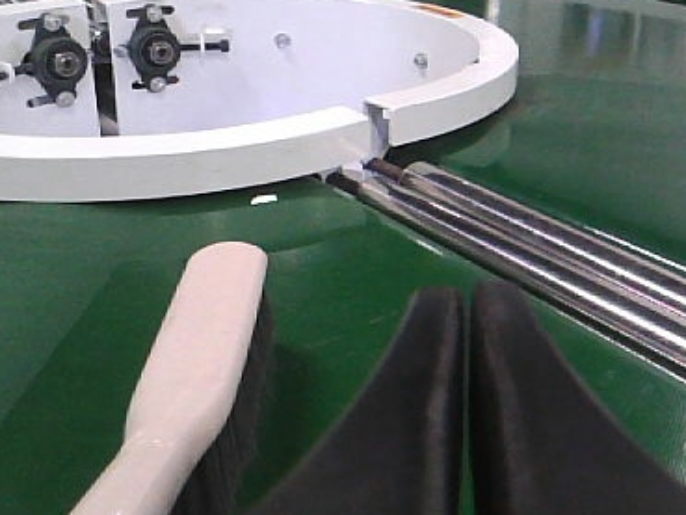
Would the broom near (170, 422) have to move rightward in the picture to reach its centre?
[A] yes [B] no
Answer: A
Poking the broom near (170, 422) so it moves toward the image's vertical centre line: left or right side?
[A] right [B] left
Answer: B
